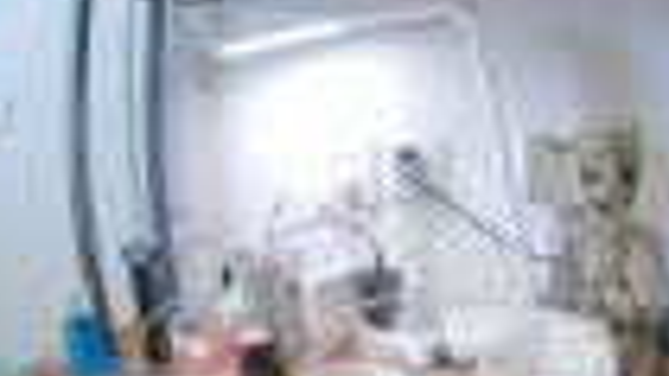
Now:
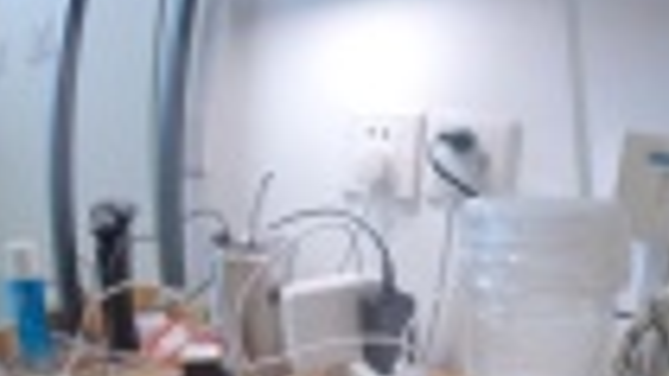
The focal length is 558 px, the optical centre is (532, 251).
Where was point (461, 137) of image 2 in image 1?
[408, 152]
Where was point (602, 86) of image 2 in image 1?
[504, 103]
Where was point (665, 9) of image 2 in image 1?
[542, 43]
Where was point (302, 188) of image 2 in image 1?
[282, 209]
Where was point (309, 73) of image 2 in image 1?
[276, 118]
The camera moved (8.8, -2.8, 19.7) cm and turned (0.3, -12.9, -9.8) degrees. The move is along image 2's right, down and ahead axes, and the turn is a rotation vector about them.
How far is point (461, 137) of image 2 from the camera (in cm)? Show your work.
In image 1: (408, 152)
Lens distortion: small
Corrected for the turn = (408, 152) rotated by (-0.3, 12.9, 9.8) degrees = (553, 148)
Shift in x = 553 - 461 = 92 px
Pixels from centre = 553 - 532 = 21 px
Depth = (focal length × move right - pixels from centre × move ahead) / shift = (558 × 8.8 - 21 × 19.7) / 92 = (4910.4 - 413.7) / 92 = 4496.7 / 92 = 48.9 cm
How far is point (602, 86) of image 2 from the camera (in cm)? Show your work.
In image 1: (504, 103)
Lens distortion: too large to triangulate
Estimated depth ≈ 47.0 cm
